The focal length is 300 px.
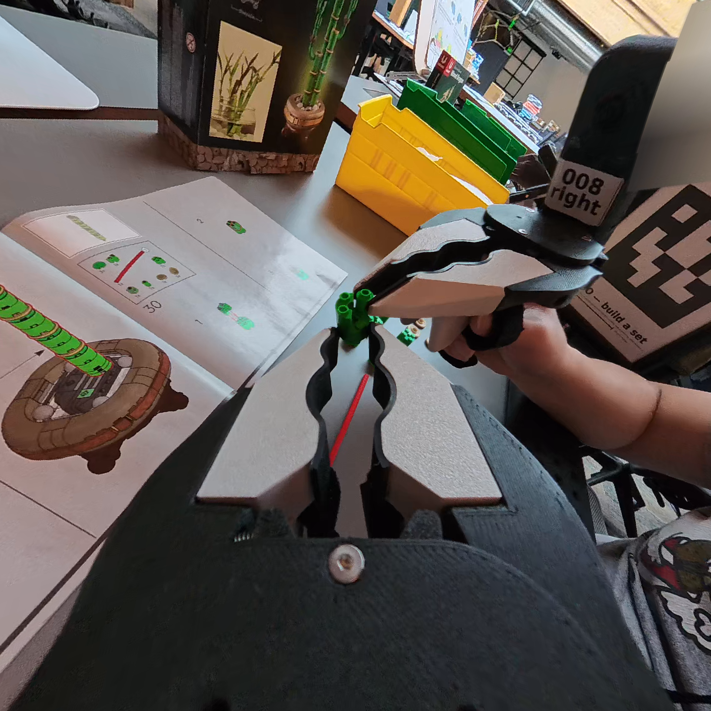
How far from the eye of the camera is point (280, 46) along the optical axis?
276mm

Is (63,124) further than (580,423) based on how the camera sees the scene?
No

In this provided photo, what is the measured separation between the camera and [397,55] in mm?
3473

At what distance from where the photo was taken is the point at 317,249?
33.6 centimetres

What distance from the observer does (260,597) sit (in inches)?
1.82

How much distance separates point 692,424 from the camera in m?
0.284

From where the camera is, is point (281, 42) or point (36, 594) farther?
point (281, 42)

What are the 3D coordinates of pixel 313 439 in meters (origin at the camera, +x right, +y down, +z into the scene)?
(-0.011, 0.022, 0.077)

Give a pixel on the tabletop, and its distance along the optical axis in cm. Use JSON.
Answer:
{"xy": [115, 154], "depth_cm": 26.6}

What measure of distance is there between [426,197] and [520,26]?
7.270 meters

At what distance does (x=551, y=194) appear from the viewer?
0.638 ft

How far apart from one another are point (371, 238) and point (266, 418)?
0.382 meters

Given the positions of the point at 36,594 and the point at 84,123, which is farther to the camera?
the point at 84,123

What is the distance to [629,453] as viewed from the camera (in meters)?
0.323

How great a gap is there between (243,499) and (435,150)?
653 millimetres

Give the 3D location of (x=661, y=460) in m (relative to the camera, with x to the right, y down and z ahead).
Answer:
(0.309, 0.106, 0.301)

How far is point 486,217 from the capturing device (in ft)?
0.621

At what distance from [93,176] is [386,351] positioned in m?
0.294

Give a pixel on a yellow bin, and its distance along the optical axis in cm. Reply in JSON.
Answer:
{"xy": [407, 180], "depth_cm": 41.7}
